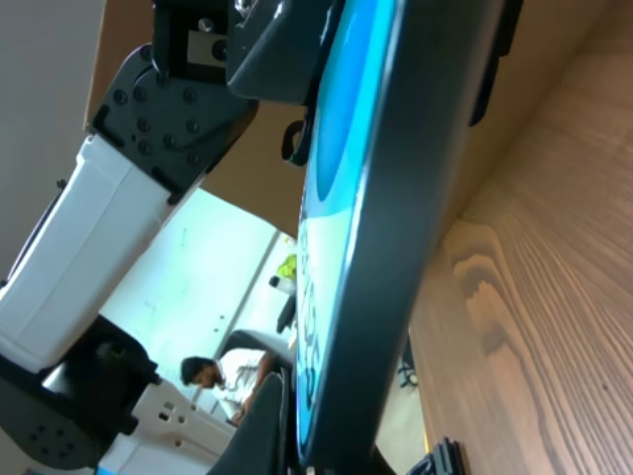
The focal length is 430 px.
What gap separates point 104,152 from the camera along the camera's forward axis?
0.230m

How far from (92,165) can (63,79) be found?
259.6 centimetres

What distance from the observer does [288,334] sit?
2723mm

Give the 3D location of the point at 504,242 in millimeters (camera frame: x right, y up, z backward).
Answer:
(275, -7, -632)

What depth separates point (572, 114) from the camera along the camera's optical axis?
1.993 ft

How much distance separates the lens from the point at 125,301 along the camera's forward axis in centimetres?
284.9

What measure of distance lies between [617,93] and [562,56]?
0.597ft

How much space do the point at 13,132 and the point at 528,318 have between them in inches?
115.20

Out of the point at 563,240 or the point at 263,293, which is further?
the point at 263,293

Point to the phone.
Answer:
[348,198]

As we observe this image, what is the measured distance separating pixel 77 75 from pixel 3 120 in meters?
0.564

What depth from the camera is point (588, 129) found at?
55.6 centimetres

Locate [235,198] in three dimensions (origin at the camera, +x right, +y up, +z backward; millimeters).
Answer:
(-154, 74, -810)

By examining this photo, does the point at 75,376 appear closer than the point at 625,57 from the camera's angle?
Yes

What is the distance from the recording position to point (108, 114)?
0.722 ft

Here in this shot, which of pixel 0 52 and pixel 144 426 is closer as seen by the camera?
pixel 144 426

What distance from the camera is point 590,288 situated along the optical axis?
438mm

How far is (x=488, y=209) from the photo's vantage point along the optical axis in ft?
2.363
